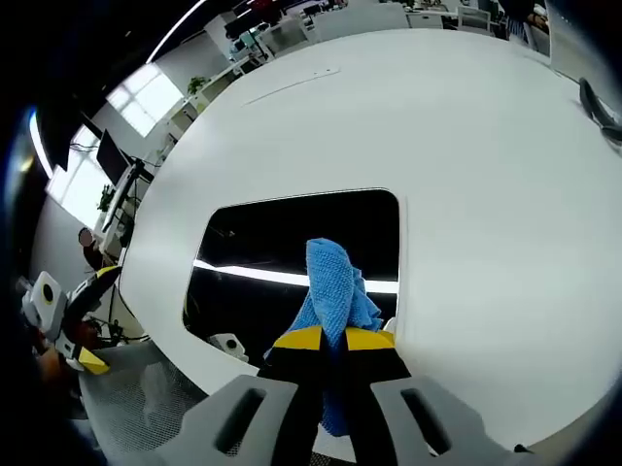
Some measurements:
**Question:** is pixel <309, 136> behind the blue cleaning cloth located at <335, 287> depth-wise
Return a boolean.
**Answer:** true

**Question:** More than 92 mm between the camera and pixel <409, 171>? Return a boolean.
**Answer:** true

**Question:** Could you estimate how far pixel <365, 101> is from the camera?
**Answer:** 24.9 cm, roughly.

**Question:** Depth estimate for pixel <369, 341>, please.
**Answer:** Estimated at 8.5 cm.

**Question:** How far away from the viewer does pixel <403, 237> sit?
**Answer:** 14.2 cm or so.

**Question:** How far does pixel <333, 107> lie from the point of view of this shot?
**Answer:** Roughly 26.9 cm from the viewpoint.

